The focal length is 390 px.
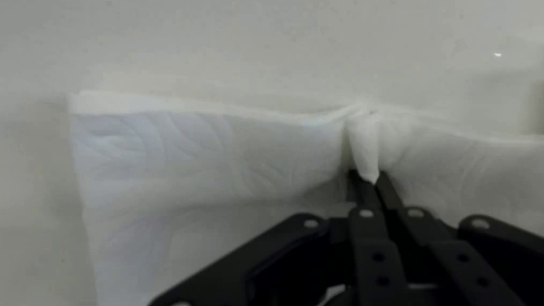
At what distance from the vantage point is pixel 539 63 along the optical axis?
14.7 centimetres

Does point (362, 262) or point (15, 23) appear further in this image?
point (15, 23)

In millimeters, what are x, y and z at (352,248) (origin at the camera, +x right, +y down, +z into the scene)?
(21, 25, 101)

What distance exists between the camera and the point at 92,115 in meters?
0.148

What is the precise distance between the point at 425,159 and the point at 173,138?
3.93 inches

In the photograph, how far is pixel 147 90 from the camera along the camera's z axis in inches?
5.86

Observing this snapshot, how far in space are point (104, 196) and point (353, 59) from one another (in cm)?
11.2

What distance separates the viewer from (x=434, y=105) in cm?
15.3

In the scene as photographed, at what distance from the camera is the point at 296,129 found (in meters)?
0.151

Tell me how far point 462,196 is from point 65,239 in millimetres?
171

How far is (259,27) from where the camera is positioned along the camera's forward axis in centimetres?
14.0

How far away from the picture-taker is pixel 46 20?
138 millimetres

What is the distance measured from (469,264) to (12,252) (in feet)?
0.598

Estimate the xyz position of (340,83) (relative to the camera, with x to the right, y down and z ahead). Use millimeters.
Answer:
(26, -27, 149)

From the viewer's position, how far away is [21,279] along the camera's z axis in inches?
7.27

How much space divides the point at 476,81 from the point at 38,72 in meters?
0.162

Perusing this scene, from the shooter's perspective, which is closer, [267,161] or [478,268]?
[478,268]

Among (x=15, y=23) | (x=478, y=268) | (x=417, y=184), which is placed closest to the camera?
(x=478, y=268)

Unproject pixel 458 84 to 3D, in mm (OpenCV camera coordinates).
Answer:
(73, -27, 150)

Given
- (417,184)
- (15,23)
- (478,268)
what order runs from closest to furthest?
(478,268), (15,23), (417,184)

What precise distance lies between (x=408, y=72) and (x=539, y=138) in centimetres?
6.2

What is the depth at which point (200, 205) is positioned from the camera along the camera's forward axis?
165 millimetres

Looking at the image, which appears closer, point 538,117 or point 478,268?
point 478,268
